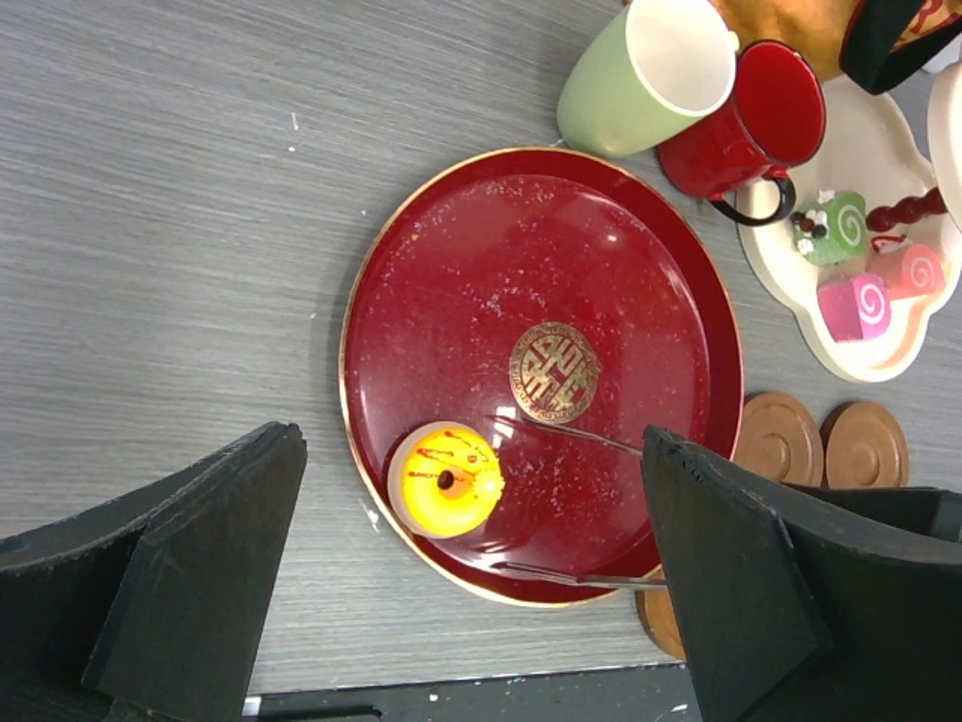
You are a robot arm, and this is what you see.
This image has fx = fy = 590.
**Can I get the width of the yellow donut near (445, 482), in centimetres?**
6 centimetres

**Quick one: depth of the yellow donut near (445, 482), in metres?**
0.35 metres

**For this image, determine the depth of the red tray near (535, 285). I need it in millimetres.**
407 millimetres

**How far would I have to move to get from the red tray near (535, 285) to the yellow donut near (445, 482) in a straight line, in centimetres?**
15 centimetres

